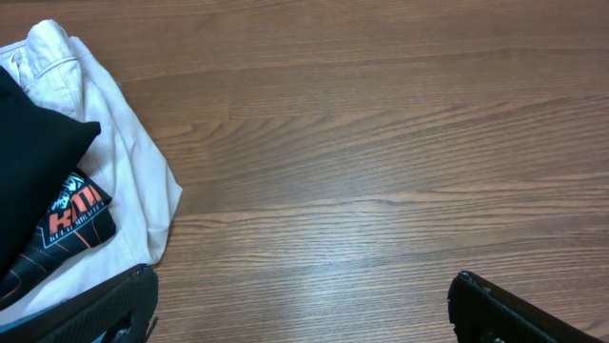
What lateral offset separates the cream garment seen at (125, 153) from the gripper's fingertips? In centimetres, please. Leave out the unit. Count right as positive. -> -19.0
Does the TCP fall short of the black garment seen at (38, 162) after 22cm along its heading? -> no
Going 30cm along the direction the fingers point: short of the cream garment seen at (125, 153) still? -> no
